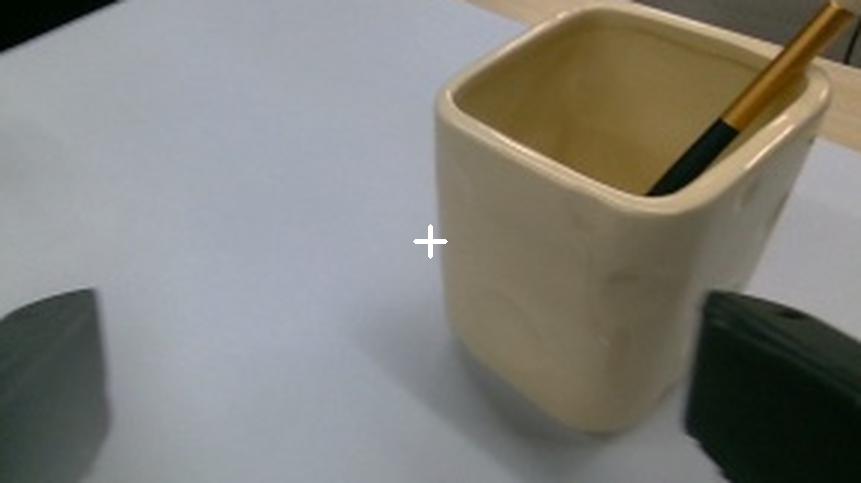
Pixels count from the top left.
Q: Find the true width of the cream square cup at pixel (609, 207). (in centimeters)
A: 10.5 cm.
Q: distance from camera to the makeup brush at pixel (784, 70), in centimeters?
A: 16.7 cm.
